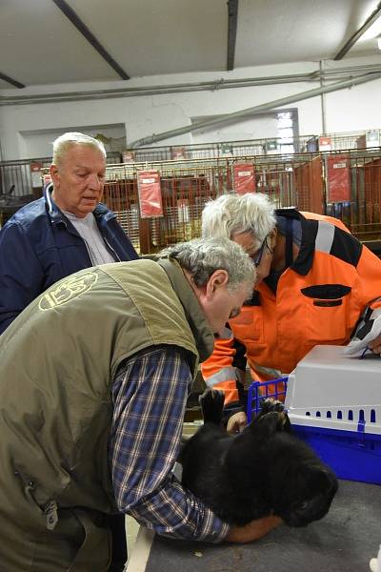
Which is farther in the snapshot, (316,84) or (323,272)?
(316,84)

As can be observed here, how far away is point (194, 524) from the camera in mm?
974

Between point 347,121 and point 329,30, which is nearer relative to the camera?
point 329,30

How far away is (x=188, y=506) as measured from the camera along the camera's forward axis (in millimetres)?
978

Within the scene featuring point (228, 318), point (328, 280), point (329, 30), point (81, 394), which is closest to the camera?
point (81, 394)

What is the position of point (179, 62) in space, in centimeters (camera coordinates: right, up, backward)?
(-17, 337, -752)

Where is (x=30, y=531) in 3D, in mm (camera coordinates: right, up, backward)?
(-339, -522, -1061)

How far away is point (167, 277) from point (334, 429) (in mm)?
524

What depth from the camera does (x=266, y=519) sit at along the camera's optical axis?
3.35 ft

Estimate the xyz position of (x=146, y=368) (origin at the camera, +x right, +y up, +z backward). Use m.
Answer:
(-0.08, -0.16, -0.95)

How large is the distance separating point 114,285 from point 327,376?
55 cm

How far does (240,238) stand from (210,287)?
23.7 inches

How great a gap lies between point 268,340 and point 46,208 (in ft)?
3.59

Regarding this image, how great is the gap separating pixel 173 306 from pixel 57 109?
27.1 feet

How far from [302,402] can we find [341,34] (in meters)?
6.88

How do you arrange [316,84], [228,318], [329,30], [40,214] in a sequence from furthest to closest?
1. [316,84]
2. [329,30]
3. [40,214]
4. [228,318]

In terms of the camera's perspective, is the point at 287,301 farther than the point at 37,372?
Yes

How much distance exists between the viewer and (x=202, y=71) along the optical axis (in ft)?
26.4

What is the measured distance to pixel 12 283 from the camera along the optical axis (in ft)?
6.37

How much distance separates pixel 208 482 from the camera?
1075mm

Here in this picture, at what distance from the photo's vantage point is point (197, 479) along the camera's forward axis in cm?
110

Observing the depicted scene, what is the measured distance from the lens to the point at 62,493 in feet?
3.42

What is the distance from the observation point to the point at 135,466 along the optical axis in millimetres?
951
